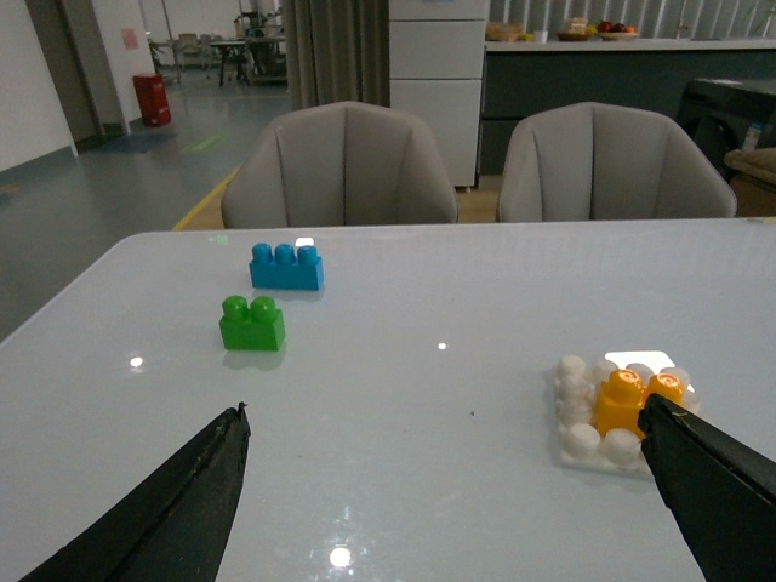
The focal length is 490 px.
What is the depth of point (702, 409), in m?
0.451
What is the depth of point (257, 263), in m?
0.664
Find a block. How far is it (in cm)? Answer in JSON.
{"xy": [286, 269], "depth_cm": 66.2}
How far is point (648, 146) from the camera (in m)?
1.021
